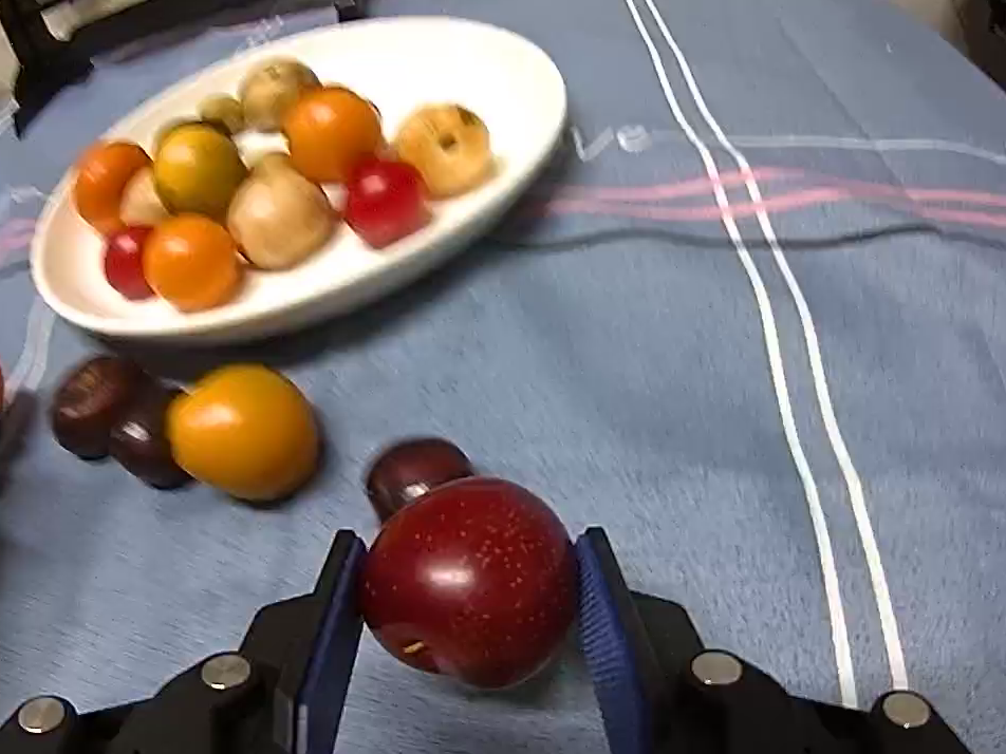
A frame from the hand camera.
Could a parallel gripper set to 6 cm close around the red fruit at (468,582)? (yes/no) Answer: Yes.
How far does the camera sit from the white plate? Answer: 33.2 cm.
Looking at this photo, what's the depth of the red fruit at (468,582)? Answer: 9.8 cm.
